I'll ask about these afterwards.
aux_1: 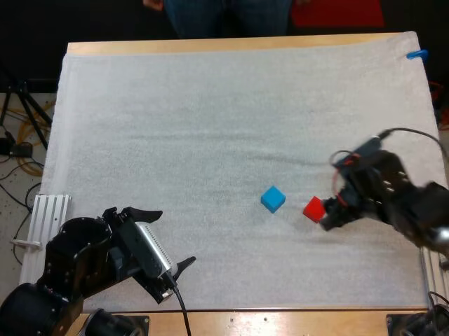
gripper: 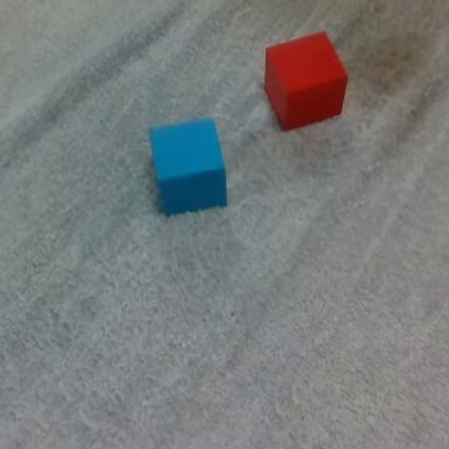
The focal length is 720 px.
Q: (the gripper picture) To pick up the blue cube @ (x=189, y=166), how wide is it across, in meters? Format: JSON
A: {"result_m": 0.038}
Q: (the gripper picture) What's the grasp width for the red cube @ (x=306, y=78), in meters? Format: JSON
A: {"result_m": 0.047}
